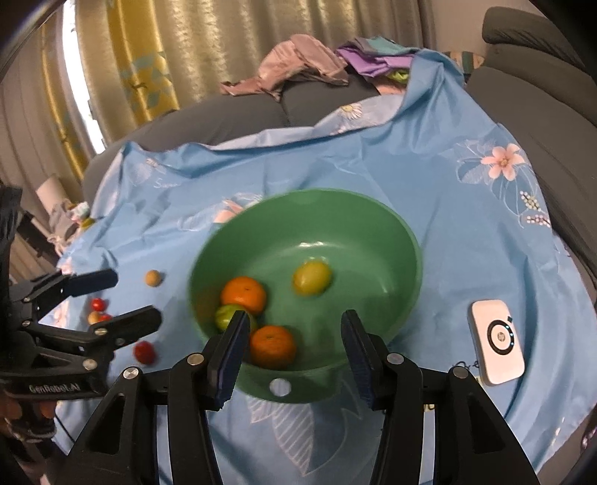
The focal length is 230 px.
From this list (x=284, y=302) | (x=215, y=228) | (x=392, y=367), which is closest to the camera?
(x=392, y=367)

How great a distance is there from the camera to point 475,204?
0.325m

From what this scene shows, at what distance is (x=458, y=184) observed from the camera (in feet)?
1.217

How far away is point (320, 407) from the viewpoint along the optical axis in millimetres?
163

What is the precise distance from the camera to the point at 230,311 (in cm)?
19.2

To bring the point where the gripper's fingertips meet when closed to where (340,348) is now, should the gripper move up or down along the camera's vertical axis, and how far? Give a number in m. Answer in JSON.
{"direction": "down", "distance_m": 0.049}

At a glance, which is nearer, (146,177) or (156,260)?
(156,260)

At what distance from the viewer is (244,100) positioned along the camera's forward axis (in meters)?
0.523

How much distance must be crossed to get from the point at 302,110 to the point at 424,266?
20.00 inches

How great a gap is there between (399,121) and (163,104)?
994mm

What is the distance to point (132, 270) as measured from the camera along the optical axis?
341 mm

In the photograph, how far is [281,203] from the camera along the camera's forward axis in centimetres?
26.5

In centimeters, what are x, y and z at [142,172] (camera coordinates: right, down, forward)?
(-45.5, -24.5, 53.2)

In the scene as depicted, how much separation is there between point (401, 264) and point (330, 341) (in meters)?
0.097

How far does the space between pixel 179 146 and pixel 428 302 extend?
26.01 inches

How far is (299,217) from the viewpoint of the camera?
0.896 ft

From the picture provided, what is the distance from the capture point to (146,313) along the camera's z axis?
11.9 centimetres

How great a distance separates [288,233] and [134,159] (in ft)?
1.925

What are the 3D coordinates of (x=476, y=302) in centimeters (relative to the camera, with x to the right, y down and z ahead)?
(19.4, 5.0, 19.1)

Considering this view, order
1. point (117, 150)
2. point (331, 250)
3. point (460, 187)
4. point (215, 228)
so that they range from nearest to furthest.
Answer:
point (331, 250)
point (215, 228)
point (460, 187)
point (117, 150)

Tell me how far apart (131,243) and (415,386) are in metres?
0.468

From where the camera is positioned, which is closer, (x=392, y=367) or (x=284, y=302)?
(x=392, y=367)

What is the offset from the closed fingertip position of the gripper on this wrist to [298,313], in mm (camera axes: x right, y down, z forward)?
(0, 24, 106)

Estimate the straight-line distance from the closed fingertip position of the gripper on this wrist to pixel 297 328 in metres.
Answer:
0.101

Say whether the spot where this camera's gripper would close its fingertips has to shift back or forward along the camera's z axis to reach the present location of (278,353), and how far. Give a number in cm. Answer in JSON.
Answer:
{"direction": "forward", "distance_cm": 4.9}

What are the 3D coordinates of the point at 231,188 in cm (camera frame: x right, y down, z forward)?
(-14.0, -14.4, 46.0)

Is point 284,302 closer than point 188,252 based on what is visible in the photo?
Yes
